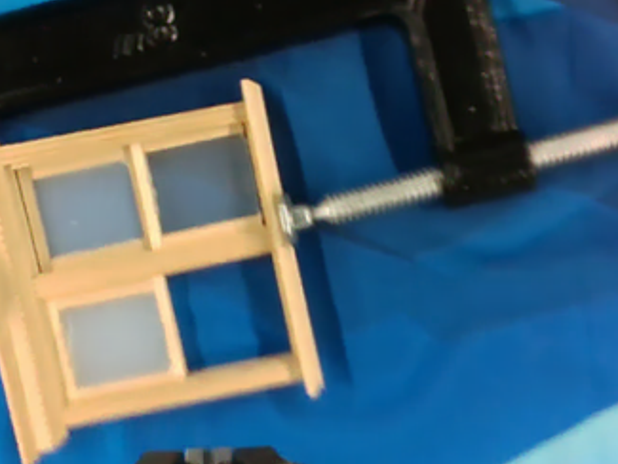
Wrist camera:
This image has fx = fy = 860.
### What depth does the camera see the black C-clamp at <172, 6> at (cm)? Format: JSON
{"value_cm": 39.8}

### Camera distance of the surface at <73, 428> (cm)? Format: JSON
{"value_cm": 42.1}

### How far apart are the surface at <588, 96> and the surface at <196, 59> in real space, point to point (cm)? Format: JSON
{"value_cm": 18.2}

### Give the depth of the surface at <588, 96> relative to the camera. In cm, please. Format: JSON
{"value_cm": 41.4}

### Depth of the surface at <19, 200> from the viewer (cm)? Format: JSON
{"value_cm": 40.1}

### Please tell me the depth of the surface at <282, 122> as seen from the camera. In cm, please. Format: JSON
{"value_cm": 41.0}

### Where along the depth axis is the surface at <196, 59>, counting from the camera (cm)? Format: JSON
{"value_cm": 39.8}

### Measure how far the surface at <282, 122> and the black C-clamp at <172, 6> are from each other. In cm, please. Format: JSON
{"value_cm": 7.5}

